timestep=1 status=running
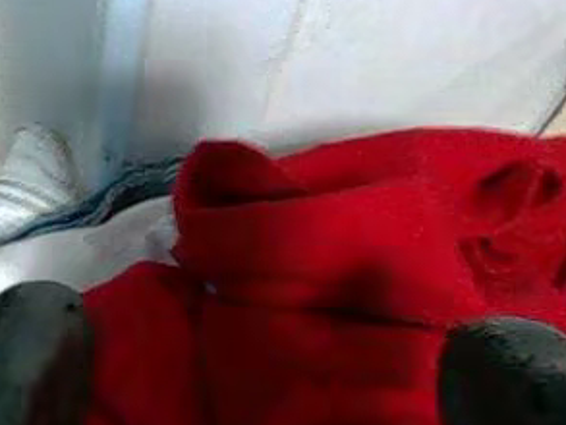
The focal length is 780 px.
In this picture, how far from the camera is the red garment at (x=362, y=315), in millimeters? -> ~171mm.
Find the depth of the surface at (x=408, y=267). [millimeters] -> ~171mm.
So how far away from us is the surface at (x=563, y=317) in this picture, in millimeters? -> ~222mm.
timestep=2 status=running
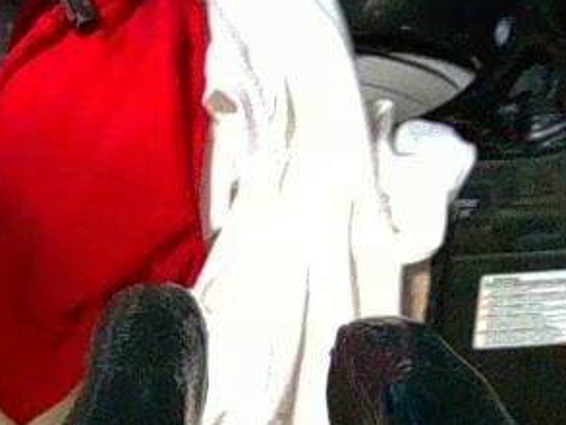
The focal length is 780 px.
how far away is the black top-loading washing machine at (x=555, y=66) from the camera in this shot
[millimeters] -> ~468mm.
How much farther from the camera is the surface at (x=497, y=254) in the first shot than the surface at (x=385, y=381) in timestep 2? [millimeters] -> 141mm.
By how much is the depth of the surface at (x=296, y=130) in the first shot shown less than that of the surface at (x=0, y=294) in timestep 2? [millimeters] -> 89mm.
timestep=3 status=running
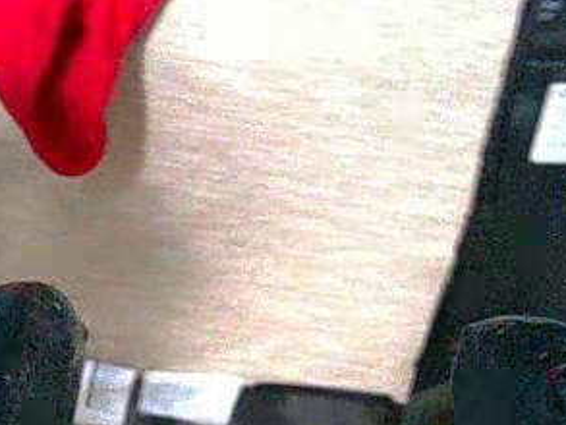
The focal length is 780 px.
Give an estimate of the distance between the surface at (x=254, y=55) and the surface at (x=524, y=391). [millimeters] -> ~346mm.
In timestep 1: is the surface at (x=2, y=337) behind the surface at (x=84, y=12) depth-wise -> Nope.
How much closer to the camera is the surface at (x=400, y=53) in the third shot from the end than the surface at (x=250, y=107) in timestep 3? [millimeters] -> 119mm.
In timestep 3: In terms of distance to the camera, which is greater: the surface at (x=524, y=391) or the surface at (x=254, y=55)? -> The surface at (x=254, y=55).
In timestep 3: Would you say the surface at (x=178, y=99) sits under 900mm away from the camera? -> Yep.
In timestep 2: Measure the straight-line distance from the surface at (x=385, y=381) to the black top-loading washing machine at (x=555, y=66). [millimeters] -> ~426mm.
